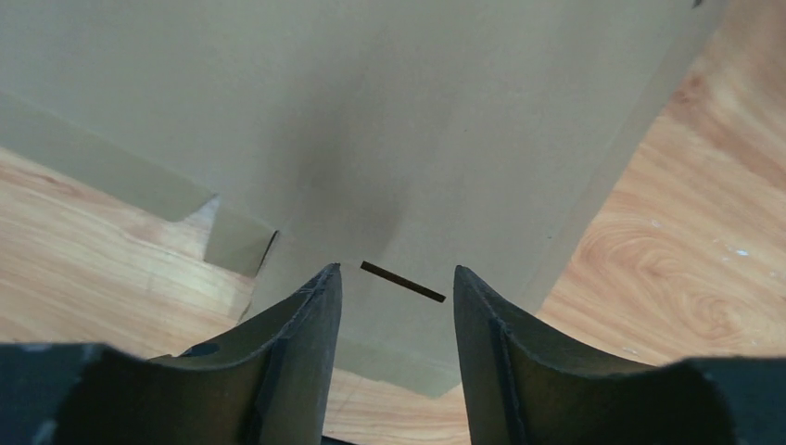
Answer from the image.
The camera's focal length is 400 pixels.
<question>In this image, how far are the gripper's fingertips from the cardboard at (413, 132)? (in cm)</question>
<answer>8.5 cm</answer>
